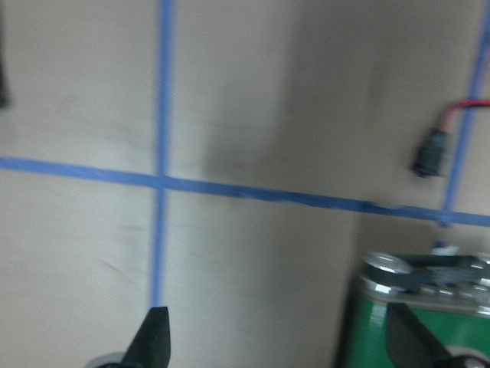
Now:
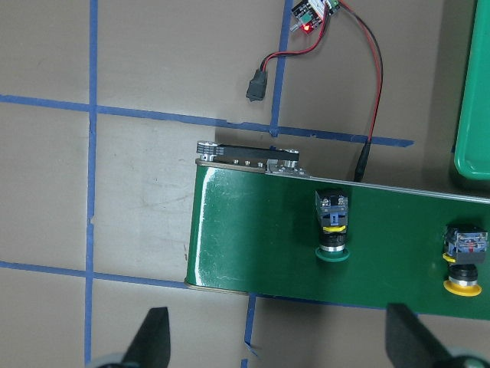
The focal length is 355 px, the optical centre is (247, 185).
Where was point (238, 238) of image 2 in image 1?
out of view
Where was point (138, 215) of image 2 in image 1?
[223, 342]
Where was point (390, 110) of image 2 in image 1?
out of view
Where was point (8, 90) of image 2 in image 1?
[13, 150]
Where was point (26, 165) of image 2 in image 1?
[42, 271]
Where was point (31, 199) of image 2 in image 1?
[50, 322]
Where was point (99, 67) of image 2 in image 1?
[176, 116]
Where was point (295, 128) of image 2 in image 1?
[477, 215]
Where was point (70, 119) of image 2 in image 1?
[120, 199]
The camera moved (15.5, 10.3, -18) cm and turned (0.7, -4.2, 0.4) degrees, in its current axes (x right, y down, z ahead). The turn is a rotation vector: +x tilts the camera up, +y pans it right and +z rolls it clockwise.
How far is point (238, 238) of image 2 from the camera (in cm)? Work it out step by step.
Match in image 1: out of view, so can't triangulate
Estimated depth ≈ 42.1 cm
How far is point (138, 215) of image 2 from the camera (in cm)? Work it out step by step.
Match in image 1: (223, 342)
Lens distortion: small
With the camera's turn undone = (223, 342) rotated by (-0.7, 4.2, -0.4) degrees = (250, 347)
Parallax in y = 347 - 215 = 132 px
Pixels from centre = 347 - 185 = 162 px
Depth = (focal length * move down - pixels from centre * move ahead) / parallax = (355 * 10.3 - 162 * (-18)) / 132 = (3656.5 - (-2916)) / 132 = 6572.5 / 132 = 49.8 cm
